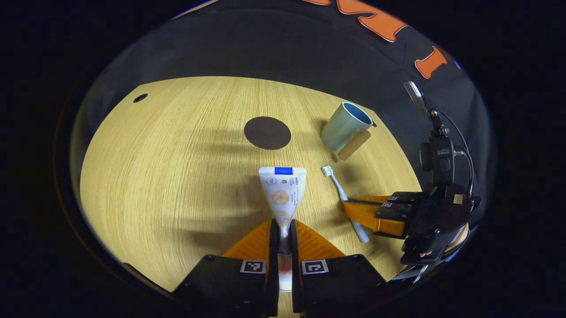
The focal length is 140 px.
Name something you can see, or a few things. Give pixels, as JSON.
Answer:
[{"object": "wooden desktop", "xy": [168, 176]}, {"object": "toothbrush", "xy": [338, 190]}, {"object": "coaster", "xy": [267, 133]}, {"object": "white toothpaste tube", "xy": [281, 190]}]

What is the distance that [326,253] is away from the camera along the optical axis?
83 millimetres
